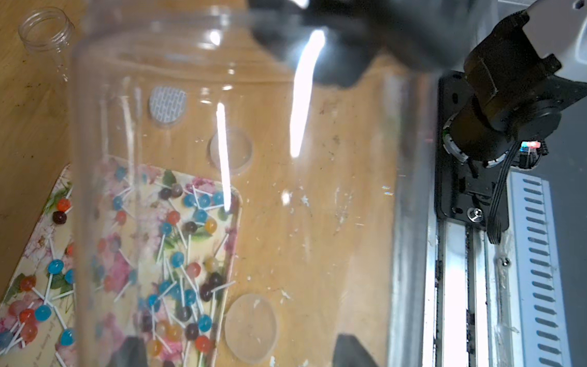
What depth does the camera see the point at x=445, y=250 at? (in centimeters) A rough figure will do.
The point at x=445, y=250 sits about 41 centimeters away.
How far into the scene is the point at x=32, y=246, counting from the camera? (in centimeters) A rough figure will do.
About 33 centimeters.
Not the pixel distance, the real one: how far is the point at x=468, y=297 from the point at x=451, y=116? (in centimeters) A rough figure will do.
About 19 centimeters, straight-line.
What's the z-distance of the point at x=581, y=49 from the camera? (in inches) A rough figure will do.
11 inches from the camera.
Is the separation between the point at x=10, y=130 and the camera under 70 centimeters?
Yes
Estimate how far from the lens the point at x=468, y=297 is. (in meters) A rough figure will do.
The camera is 0.39 meters from the point at x=468, y=297.
